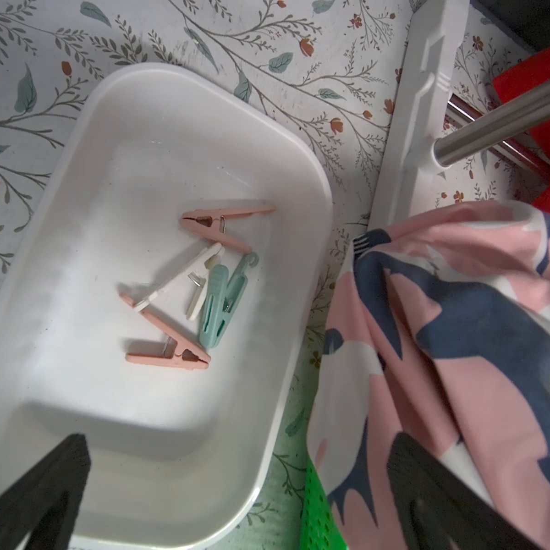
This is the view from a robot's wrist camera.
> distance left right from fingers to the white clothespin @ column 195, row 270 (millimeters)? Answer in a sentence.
The side offset from the fingertips to the white clothespin @ column 195, row 270 works out to 30 mm to the left.
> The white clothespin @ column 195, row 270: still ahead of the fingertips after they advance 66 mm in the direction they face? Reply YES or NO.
YES
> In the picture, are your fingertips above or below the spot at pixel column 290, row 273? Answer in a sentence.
The fingertips appear below the spot at pixel column 290, row 273 in the picture.
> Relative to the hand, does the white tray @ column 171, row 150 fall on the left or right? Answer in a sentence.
Horizontally, the white tray @ column 171, row 150 is offset from the gripper to the left.
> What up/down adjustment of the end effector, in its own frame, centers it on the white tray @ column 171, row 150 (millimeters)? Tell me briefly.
It's 61 mm up in the gripper's frame.
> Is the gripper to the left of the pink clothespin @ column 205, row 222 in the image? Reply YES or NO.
NO
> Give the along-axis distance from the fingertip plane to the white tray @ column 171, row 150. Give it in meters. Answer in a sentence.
Projected onto the approach axis, the distance from the fingertips to the white tray @ column 171, row 150 comes to 0.187 m.
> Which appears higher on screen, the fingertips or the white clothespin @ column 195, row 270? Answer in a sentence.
The white clothespin @ column 195, row 270 is higher in the frame.
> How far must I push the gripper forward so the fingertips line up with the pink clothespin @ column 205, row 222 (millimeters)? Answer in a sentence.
Only counting the approach direction, the pink clothespin @ column 205, row 222 is forward of the fingertip plane by 168 mm.
